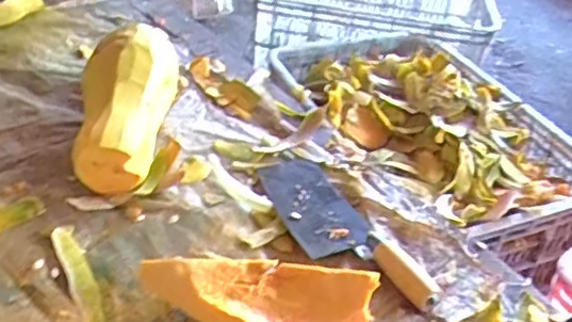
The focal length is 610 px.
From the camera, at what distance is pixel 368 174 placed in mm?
792

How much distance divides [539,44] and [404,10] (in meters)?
0.520

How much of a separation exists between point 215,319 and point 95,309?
0.119 metres

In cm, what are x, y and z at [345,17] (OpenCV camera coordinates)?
(11.9, -28.6, 121.2)

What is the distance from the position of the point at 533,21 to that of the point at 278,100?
4.264ft

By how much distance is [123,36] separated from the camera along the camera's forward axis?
78.4 centimetres

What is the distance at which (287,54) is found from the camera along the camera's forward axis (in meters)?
1.078

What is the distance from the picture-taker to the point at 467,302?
0.628 m

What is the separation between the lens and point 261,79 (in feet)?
3.081

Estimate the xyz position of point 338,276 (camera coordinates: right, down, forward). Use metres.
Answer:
(0.050, 0.110, 0.584)

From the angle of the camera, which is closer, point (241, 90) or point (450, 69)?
point (241, 90)

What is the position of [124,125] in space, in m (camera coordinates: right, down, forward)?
(-0.183, -0.040, 0.695)

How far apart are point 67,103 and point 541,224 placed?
0.663 m

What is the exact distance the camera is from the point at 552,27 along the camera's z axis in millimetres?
1835

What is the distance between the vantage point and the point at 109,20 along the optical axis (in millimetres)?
1050

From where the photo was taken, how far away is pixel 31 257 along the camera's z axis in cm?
62.4

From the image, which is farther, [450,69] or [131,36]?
[450,69]

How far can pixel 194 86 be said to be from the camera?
0.910m

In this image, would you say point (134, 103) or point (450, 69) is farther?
point (450, 69)

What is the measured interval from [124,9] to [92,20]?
2.49 inches

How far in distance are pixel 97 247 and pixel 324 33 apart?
2.437ft

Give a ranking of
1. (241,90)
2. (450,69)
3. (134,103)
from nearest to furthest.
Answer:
(134,103), (241,90), (450,69)

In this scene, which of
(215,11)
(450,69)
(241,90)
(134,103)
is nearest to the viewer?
(134,103)
